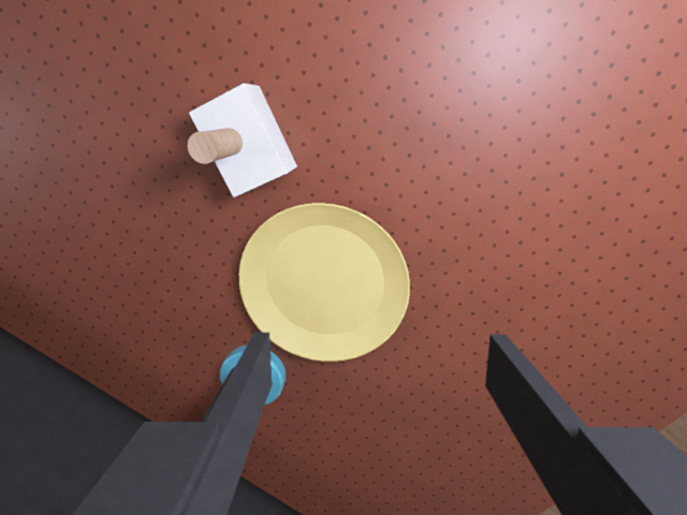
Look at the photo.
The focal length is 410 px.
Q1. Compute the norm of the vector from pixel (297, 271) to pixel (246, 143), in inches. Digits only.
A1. 7

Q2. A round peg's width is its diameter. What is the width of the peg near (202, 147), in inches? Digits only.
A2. 1

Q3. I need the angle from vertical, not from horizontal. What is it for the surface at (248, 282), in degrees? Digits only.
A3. 59

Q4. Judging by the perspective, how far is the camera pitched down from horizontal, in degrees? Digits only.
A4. 69

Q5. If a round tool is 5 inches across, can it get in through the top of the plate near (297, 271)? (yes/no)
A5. yes

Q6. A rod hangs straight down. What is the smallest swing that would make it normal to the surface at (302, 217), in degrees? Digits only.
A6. 28

